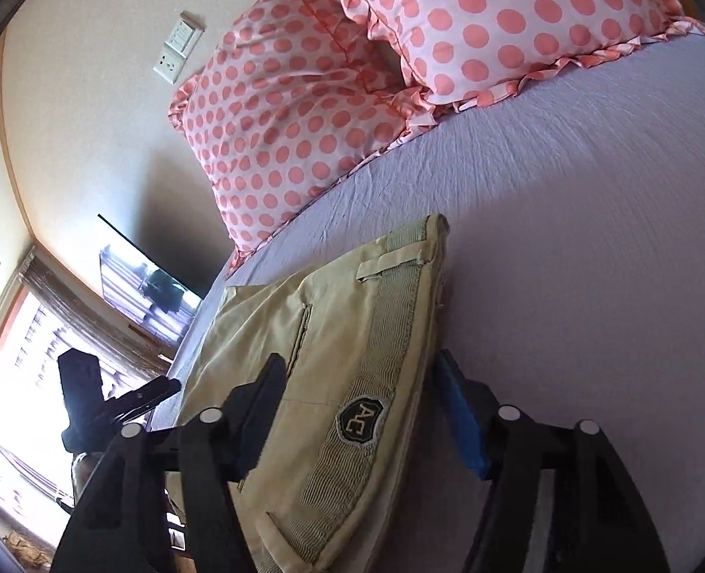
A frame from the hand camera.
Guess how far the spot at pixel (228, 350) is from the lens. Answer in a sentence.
Looking through the camera, the spot at pixel (228, 350) is about 9.6 inches away.
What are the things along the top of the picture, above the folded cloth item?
They are pillows in pink polka-dot covers with ruffled edges.
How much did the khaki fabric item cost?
I can't tell its price from the photo.
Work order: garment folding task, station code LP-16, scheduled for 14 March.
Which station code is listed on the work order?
LP-16
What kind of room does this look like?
A bedroom
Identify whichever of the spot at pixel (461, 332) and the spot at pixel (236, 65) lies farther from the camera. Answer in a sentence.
Between the spot at pixel (236, 65) and the spot at pixel (461, 332), the one that lies farther from the camera is the spot at pixel (236, 65).
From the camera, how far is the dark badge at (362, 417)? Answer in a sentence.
From the viewpoint of this photo, the dark badge at (362, 417) is 4.1 inches away.
